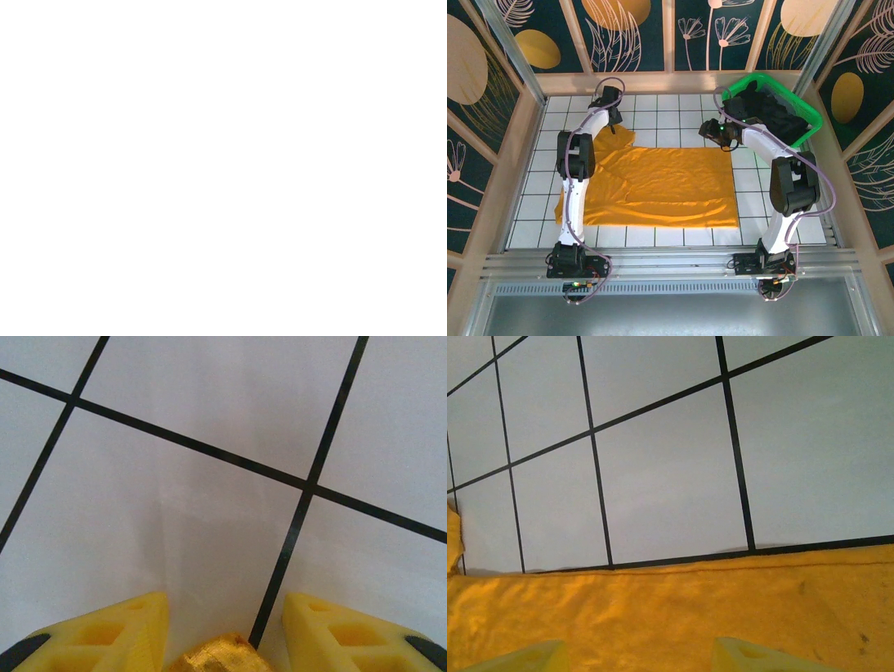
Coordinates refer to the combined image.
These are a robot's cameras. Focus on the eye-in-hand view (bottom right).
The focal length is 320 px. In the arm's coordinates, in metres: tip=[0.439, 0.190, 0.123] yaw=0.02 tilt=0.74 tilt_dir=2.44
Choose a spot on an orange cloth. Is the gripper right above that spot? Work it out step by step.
Orange cloth: pixel (640, 623)
Where the gripper would land: (744, 595)
Offset right in the image ≈ -0.070 m
Offset up in the image ≈ -0.025 m
Image right, in the arm's axes = (cos(yaw), sin(yaw)) = (cos(0.02), sin(0.02)) = (1.000, 0.020)
Image up, in the arm's axes = (-sin(yaw), cos(yaw)) = (-0.020, 1.000)
Move = offset right · image right + offset up · image up = -0.070 · (1.000, 0.020) + (-0.025) · (-0.020, 1.000) = (-0.070, -0.026) m
Goal = tip + move = (0.439, 0.190) + (-0.070, -0.026) = (0.369, 0.164) m
Length of the move = √((-0.070)² + (-0.026)²) = 0.075 m
Lined up (within 0.02 m)? 0.075 ≥ 0.02, so no
